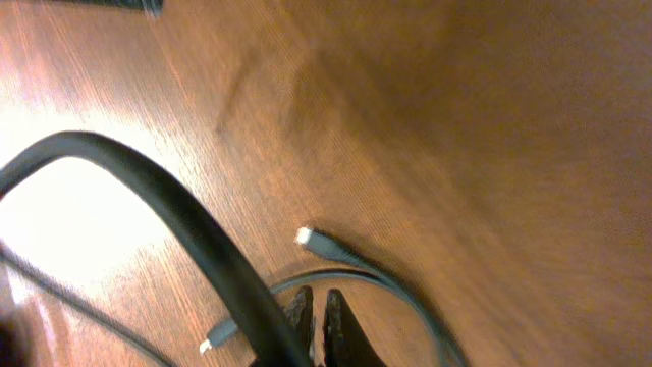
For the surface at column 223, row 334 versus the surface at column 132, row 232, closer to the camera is the surface at column 223, row 334.
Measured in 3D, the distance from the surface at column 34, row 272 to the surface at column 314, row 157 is 24.2 centimeters.
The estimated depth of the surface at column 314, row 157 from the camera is 24.2 centimeters.
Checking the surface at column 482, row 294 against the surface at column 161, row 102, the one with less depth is the surface at column 482, row 294.
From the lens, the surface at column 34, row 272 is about 26.1 centimeters away.
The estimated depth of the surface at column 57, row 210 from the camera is 27.2 centimeters.
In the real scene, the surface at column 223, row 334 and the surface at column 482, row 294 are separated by 16.8 centimeters, point to point.
